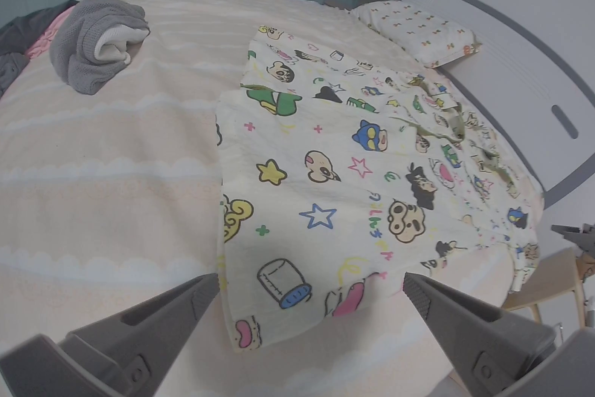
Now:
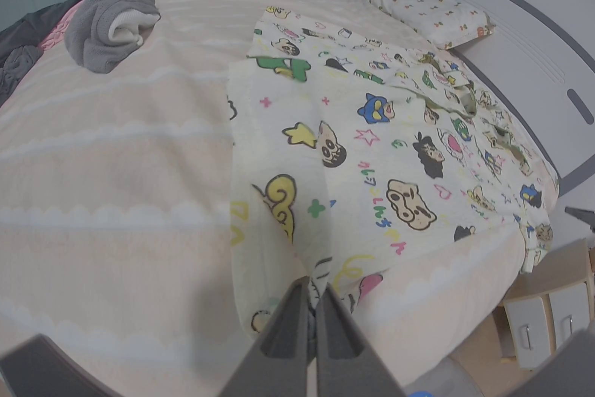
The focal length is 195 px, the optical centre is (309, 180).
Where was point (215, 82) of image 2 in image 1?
[206, 114]
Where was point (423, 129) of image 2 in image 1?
[415, 159]
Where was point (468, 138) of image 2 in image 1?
[458, 164]
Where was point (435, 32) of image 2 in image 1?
[422, 51]
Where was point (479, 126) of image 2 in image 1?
[468, 150]
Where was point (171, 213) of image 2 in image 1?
[168, 268]
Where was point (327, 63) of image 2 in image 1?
[321, 92]
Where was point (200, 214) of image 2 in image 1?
[198, 269]
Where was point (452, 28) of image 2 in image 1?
[439, 46]
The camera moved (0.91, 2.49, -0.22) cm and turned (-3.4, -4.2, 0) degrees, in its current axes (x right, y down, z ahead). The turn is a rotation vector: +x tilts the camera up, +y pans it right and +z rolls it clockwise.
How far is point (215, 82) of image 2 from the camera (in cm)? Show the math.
Match in image 1: (206, 114)
Lens distortion: too large to triangulate
Estimated depth: about 16.5 cm
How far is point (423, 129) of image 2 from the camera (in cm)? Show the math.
Match in image 1: (415, 159)
Lens distortion: too large to triangulate
Estimated depth: about 21.3 cm
